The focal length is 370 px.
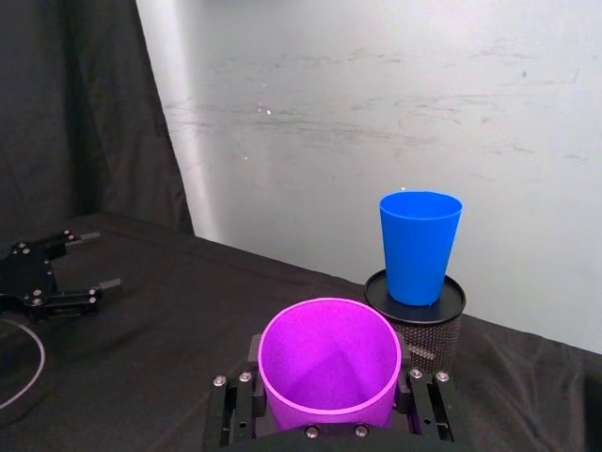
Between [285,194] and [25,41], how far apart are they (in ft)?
1.923

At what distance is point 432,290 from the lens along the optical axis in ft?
0.976

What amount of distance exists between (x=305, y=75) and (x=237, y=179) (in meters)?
0.330

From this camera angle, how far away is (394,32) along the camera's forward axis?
0.629 metres

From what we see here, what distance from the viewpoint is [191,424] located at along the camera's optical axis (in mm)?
321

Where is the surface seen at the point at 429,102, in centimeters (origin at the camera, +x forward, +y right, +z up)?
(64.2, 22.5, 21.7)

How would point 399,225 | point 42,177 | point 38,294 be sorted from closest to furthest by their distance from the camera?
point 399,225, point 38,294, point 42,177

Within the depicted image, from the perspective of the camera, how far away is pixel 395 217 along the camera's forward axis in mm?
276

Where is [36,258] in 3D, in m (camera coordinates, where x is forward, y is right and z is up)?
(0.355, -0.255, -0.031)

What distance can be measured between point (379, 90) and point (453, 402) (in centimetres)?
64.4

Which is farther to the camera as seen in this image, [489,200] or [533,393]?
[489,200]

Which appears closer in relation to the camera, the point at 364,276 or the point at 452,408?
the point at 452,408

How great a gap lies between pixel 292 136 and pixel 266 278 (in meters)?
0.402

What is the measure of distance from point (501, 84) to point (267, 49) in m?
0.458

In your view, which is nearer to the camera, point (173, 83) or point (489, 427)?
point (489, 427)

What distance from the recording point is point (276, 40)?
0.756 meters

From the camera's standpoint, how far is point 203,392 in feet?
1.157

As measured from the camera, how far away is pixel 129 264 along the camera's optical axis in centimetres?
59.0

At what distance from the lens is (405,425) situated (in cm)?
29.8

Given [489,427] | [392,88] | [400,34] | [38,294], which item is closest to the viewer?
[489,427]

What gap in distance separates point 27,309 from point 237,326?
0.208 metres

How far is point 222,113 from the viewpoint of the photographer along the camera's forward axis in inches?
35.73

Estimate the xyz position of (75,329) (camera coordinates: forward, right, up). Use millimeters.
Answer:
(449, -274, -125)
